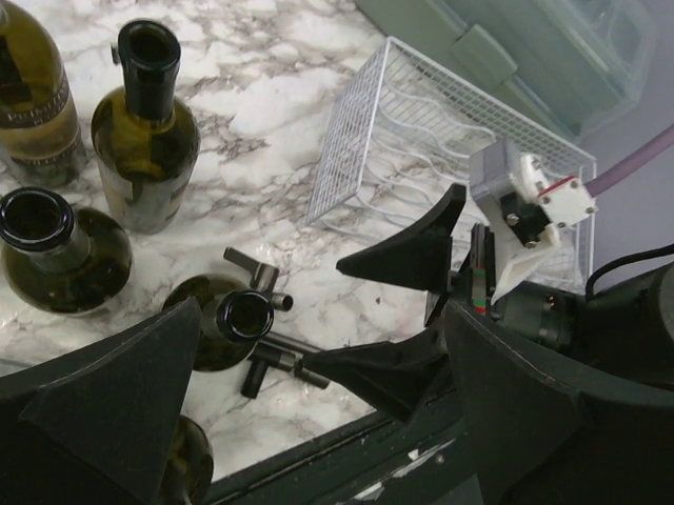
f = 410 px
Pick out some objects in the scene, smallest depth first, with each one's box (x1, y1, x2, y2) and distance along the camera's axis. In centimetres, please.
- green glass bottle: [163, 275, 274, 371], 20.5 cm
- green glass bottle: [0, 187, 132, 316], 20.8 cm
- green glass bottle: [159, 416, 214, 505], 24.9 cm
- green glass bottle: [92, 20, 200, 235], 27.5 cm
- green glass bottle: [0, 0, 86, 187], 32.6 cm
- clear plastic storage box: [357, 0, 656, 140], 57.1 cm
- white wire basket: [305, 37, 596, 291], 65.6 cm

